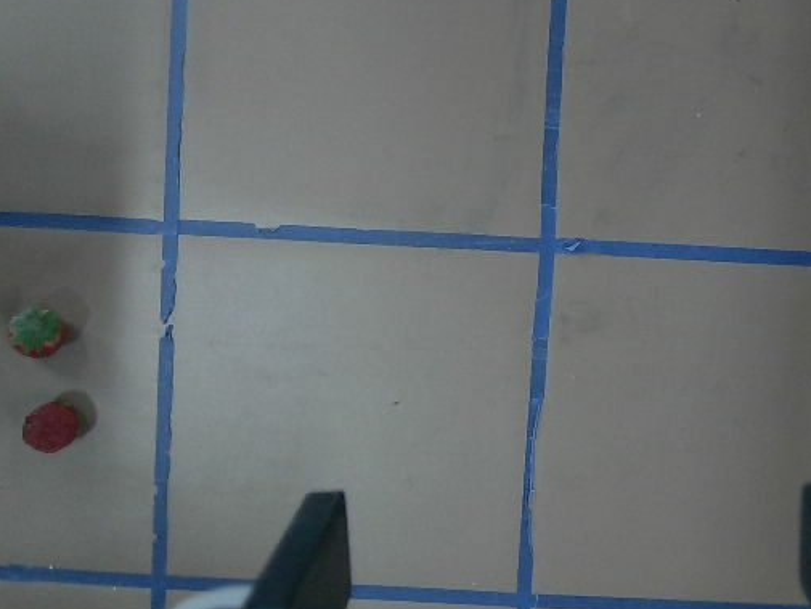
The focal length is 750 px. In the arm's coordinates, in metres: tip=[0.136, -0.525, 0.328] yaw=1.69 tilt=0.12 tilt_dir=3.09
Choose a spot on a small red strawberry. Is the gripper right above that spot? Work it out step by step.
Small red strawberry: at (37, 331)
Going straight down, the gripper lands at: (528, 331)
Gap right in the picture ≈ -0.303 m
Gap up in the picture ≈ 0.011 m
Picture right, in the arm's axes = (cos(yaw), sin(yaw)) = (cos(1.69), sin(1.69)) = (-0.119, 0.993)
Picture up, in the arm's axes = (-sin(yaw), cos(yaw)) = (-0.993, -0.119)
Move = gap right * picture right + gap up * picture up = -0.303 * (-0.119, 0.993) + 0.011 * (-0.993, -0.119) = (0.025, -0.302) m
Target = tip + move = (0.136, -0.525) + (0.025, -0.302) = (0.161, -0.827) m
Length of the move = sqrt(0.025^2 + (-0.302)^2) = 0.303 m
Lined up (within 0.02 m)? 0.303 >= 0.02, so no
